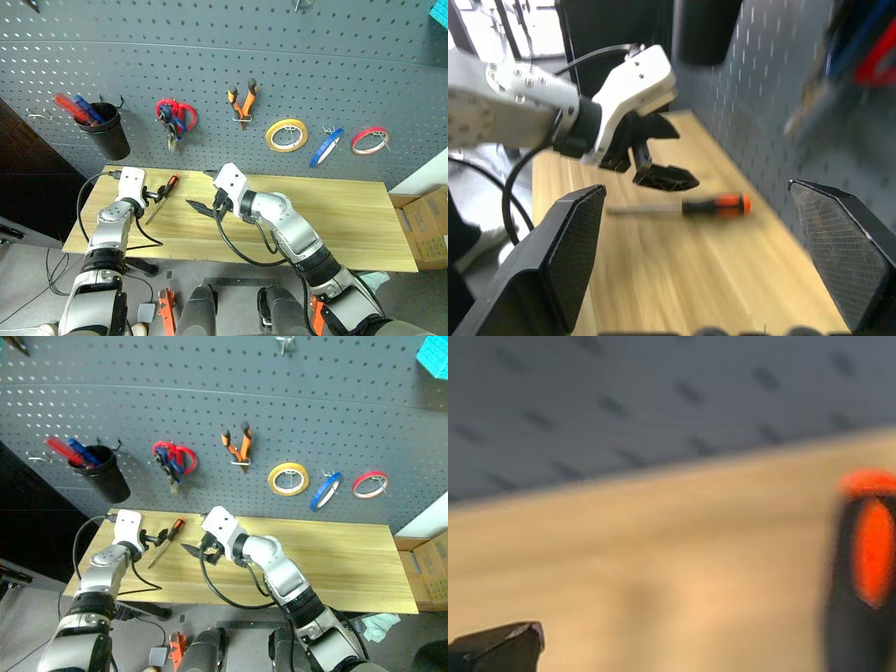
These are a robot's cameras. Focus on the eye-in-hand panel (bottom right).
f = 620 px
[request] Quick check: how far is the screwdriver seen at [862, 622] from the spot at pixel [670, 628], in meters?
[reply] Best guess: 0.066 meters.
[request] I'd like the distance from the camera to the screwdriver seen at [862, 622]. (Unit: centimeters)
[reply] The depth is 17.5 centimeters.
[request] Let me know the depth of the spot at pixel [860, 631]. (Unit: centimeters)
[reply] 17.4 centimeters or so.
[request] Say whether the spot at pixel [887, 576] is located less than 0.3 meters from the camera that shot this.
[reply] yes
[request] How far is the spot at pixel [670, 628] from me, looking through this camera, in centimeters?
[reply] About 20.9 centimeters.
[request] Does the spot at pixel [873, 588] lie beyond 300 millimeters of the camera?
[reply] no
